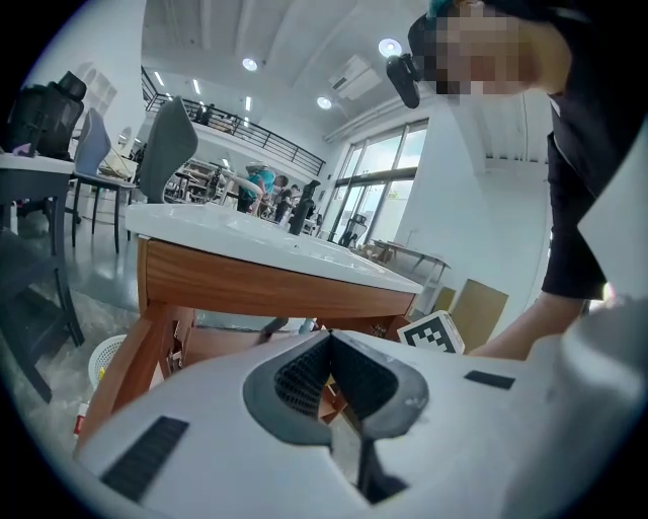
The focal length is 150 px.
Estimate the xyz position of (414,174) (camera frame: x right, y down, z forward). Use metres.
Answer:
(1.910, -1.778, 2.838)

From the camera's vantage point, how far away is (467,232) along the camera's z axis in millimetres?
1749

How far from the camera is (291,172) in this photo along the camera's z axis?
5397 millimetres

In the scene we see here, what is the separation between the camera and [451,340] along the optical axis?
140 mm

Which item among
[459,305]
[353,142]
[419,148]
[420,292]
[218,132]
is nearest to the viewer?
[420,292]

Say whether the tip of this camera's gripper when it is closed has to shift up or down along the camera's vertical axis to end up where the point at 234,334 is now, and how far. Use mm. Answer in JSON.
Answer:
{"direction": "down", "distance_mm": 197}

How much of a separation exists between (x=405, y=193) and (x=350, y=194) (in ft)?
6.426

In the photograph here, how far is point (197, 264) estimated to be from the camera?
0.134 m

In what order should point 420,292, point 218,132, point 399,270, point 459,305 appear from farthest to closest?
point 218,132
point 399,270
point 459,305
point 420,292

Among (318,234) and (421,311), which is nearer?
(421,311)

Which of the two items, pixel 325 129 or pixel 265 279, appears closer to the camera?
pixel 265 279

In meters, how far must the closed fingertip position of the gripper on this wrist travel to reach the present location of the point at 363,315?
0.216

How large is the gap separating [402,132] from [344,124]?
2.327 meters

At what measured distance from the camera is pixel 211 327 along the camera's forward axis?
1.622ft

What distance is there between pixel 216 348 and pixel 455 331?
0.526m

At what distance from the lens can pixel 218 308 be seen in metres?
0.156

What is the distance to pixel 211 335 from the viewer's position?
1.185ft

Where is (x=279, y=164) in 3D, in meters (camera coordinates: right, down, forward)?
(-1.755, -3.434, 5.098)

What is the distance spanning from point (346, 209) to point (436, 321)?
4.815 metres

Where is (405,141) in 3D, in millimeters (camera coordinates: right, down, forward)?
(2118, -3103, 3281)

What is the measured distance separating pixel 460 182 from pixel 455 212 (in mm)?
536

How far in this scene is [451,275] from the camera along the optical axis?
6.091ft

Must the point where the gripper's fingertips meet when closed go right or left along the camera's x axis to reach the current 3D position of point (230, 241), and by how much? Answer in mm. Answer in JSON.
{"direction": "left", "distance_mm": 110}

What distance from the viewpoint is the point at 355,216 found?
2913 millimetres

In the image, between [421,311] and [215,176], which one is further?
[215,176]

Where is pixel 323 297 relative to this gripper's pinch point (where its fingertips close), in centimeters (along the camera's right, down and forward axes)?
(-1.3, 1.0, 12.1)

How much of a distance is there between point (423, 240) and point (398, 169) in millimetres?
2028
